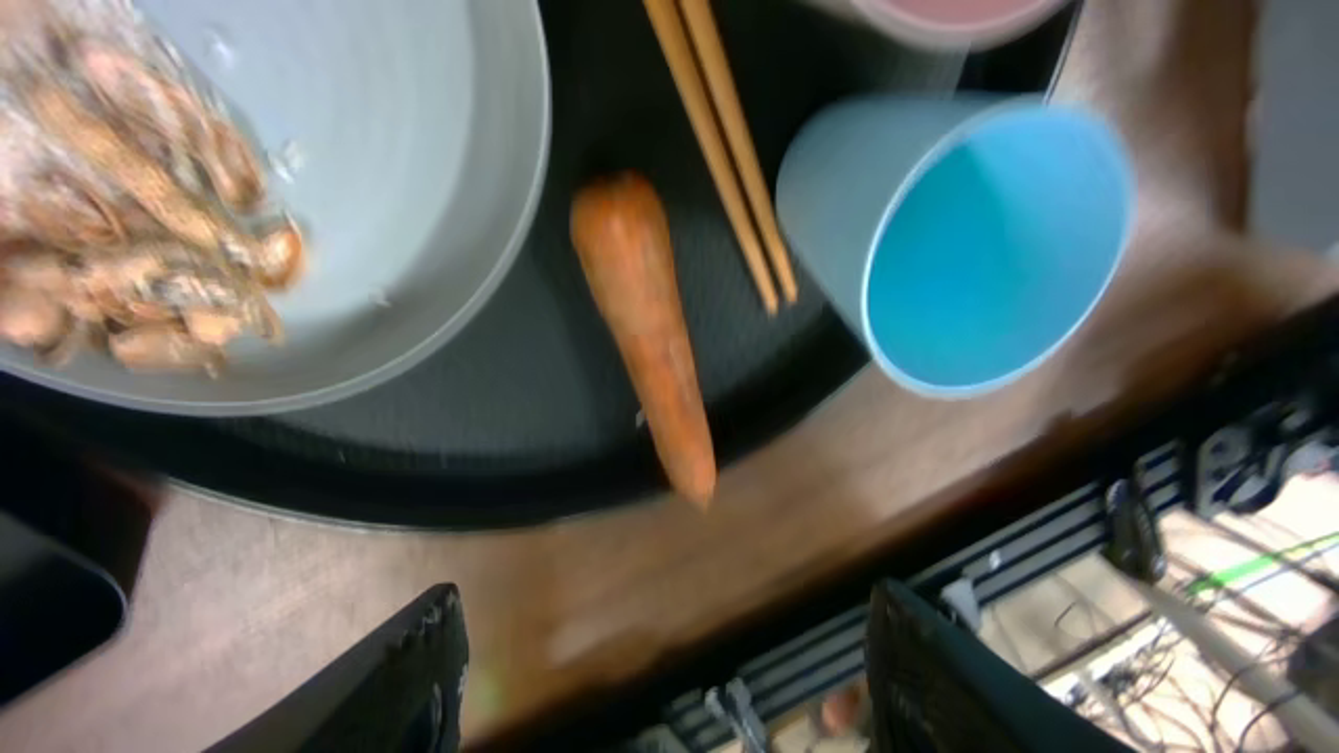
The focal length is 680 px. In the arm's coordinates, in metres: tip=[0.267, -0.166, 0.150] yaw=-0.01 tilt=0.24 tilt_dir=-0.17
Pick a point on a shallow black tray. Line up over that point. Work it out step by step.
Shallow black tray: pixel (494, 440)
Going straight down, the gripper lands at: (561, 263)
Offset right in the image ≈ -0.030 m
Offset up in the image ≈ -0.068 m
Image right, in the arm's axes = (cos(yaw), sin(yaw)) = (cos(-0.01), sin(-0.01)) = (1.000, -0.010)
Image up, in the arm's axes = (-sin(yaw), cos(yaw)) = (0.010, 1.000)
Move = offset right × image right + offset up × image up = -0.030 × (1.000, -0.010) + (-0.068) × (0.010, 1.000) = (-0.031, -0.068) m
Target = tip + move = (0.267, -0.166) + (-0.031, -0.068) = (0.236, -0.234) m
Distance to move = √((-0.031)² + (-0.068)²) = 0.075 m
Lined up to begin with (within 0.02 m)? 0.075 ≥ 0.02, so no
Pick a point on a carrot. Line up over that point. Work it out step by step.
Carrot: pixel (620, 226)
Going straight down, the gripper lands at: (561, 263)
Offset right in the image ≈ 0.016 m
Offset up in the image ≈ 0.019 m
Image right, in the arm's axes = (cos(yaw), sin(yaw)) = (cos(-0.01), sin(-0.01)) = (1.000, -0.010)
Image up, in the arm's axes = (-sin(yaw), cos(yaw)) = (0.010, 1.000)
Move = offset right × image right + offset up × image up = 0.016 × (1.000, -0.010) + 0.019 × (0.010, 1.000) = (0.016, 0.019) m
Target = tip + move = (0.267, -0.166) + (0.016, 0.019) = (0.283, -0.147) m
Distance to move = √(0.016² + 0.019²) = 0.025 m
Lined up to begin with (within 0.02 m)? 0.025 ≥ 0.02, so no
